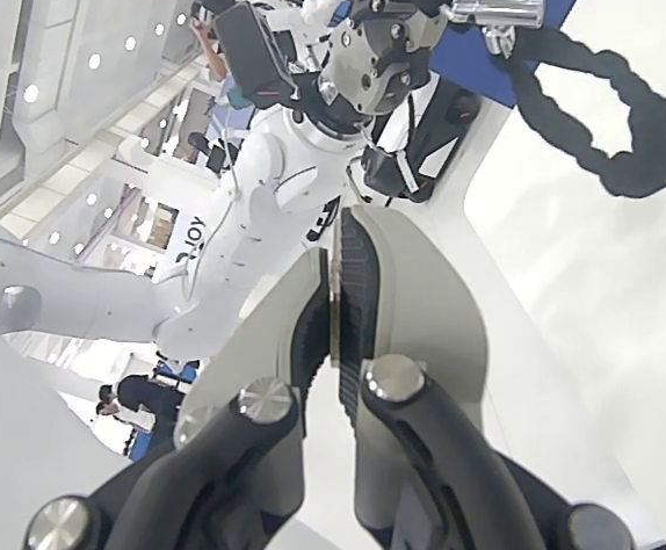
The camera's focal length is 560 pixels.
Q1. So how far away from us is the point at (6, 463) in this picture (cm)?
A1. About 36.5 cm.

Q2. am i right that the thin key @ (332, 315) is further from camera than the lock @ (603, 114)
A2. No.

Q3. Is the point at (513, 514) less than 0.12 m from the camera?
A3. Yes.

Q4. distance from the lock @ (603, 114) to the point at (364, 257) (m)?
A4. About 0.565 m.

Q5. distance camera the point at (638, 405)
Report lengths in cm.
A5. About 39.5 cm.

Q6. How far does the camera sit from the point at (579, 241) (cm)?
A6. About 53.0 cm.

